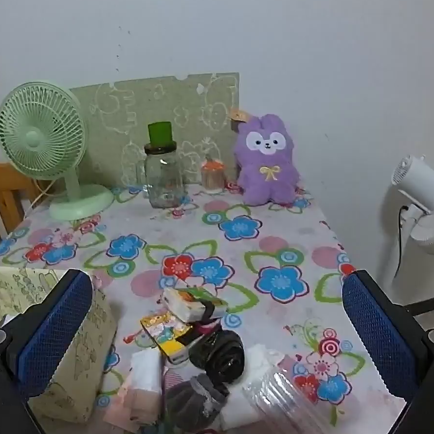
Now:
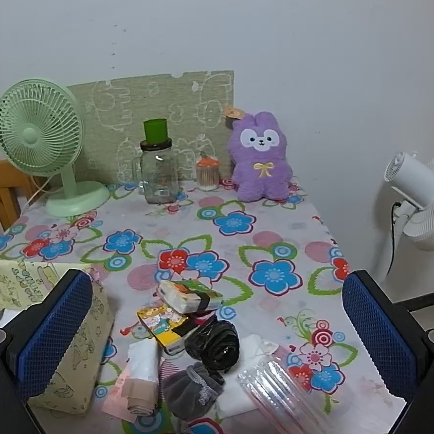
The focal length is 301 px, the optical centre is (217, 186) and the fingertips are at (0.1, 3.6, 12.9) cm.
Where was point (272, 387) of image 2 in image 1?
[277, 398]
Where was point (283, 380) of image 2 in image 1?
[288, 392]
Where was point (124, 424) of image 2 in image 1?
out of view
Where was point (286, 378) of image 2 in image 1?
[291, 389]
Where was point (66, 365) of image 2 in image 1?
[67, 372]
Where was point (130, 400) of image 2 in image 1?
[132, 410]
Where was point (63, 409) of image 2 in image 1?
[64, 418]
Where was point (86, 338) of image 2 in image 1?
[88, 347]
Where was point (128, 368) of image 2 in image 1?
[131, 377]
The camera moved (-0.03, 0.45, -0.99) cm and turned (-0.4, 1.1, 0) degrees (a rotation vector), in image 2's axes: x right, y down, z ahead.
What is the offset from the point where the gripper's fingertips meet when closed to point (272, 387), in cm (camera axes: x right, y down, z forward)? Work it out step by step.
Match in image 1: (277, 398)
Lens distortion: too large to triangulate
Depth: about 22.9 cm
Right of the camera: about 5.0 cm
Down from the camera: about 18.5 cm
From the fingertips = (right, down, depth) - fingertips = (5.0, 18.5, 22.9) - (0.1, 3.6, 12.9) = (4.9, 14.9, 10.0) cm
Between the fingers? no
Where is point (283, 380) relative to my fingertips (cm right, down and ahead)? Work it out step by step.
Match in image 1: (288, 392)
Lens distortion: too large to triangulate
Depth: about 23.0 cm
Right of the camera: about 6.1 cm
Down from the camera: about 17.9 cm
From the fingertips = (right, down, depth) - fingertips = (6.1, 17.9, 23.0) - (0.1, 3.6, 12.9) = (6.0, 14.3, 10.1) cm
Between the fingers? no
